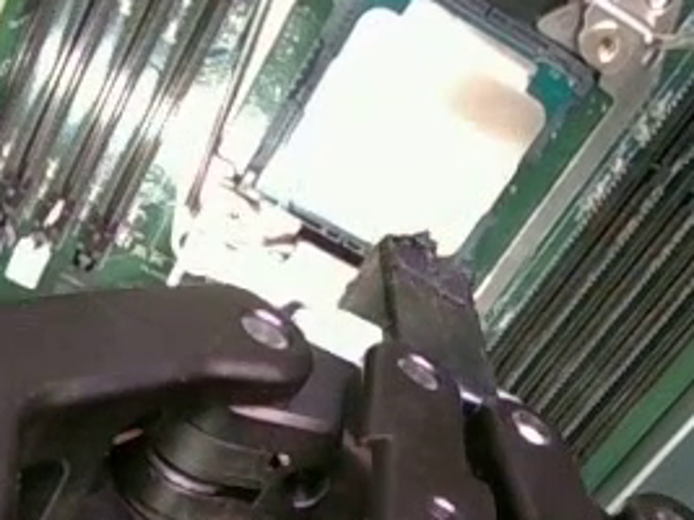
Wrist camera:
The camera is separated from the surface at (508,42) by 8.1 inches.
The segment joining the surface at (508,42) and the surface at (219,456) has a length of 4.8 inches.
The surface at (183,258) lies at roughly 9.0 inches from the camera.
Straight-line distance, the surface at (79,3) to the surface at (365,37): 2.2 inches.
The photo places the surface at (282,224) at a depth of 8.8 inches.
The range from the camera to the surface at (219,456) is 4.3 inches.
